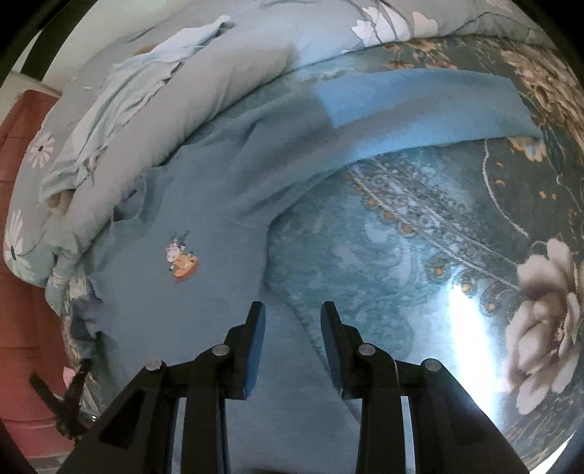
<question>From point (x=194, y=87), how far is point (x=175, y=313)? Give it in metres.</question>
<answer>0.27</answer>
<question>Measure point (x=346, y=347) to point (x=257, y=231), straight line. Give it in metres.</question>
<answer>0.14</answer>
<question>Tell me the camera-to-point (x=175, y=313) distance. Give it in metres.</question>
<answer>0.22</answer>
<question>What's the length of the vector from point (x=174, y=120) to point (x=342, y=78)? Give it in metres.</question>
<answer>0.21</answer>
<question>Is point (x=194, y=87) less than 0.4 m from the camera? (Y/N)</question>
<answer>Y</answer>
